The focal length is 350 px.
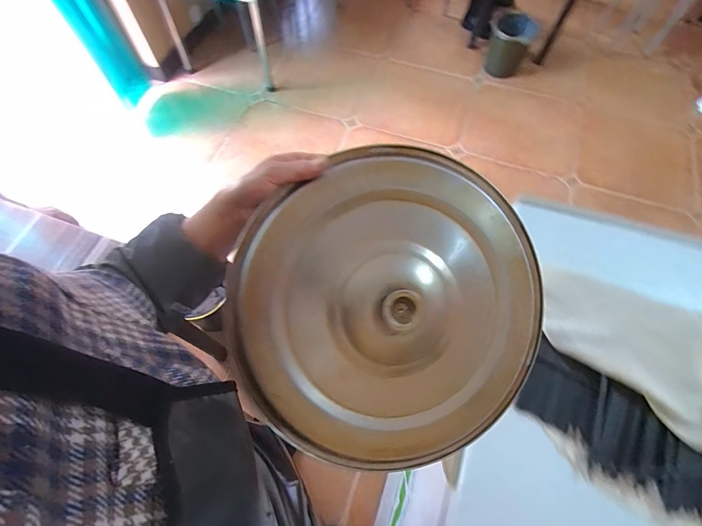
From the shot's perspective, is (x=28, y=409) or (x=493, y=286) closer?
(x=28, y=409)

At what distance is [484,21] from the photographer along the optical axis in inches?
91.15

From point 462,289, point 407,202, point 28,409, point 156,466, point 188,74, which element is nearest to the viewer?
point 28,409

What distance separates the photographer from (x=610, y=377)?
20.24 inches

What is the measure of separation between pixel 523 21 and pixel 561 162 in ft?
3.455

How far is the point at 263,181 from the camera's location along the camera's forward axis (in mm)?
379

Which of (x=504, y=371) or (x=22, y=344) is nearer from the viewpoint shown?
(x=22, y=344)

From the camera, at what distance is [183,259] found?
1.377ft

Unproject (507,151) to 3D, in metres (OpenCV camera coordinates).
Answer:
(0.917, -0.654, 2.081)

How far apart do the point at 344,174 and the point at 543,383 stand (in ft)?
1.399

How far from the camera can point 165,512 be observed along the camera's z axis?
8.55 inches

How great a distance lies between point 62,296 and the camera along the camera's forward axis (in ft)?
0.806

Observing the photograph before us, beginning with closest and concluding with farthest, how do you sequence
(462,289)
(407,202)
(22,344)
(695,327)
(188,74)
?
1. (22,344)
2. (407,202)
3. (462,289)
4. (695,327)
5. (188,74)

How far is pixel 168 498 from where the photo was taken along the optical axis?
0.222m

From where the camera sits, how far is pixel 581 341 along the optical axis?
0.531 m

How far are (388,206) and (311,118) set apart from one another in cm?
210.6

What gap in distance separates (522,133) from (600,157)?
597 millimetres

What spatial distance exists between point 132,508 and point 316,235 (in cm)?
26.1

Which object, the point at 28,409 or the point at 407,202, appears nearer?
the point at 28,409

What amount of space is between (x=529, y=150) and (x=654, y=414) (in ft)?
6.086

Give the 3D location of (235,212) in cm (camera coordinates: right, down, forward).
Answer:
(-13.2, -5.8, 40.4)

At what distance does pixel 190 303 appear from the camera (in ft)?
1.419

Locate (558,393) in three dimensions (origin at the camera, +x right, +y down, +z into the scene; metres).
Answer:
(0.304, 0.191, 0.519)
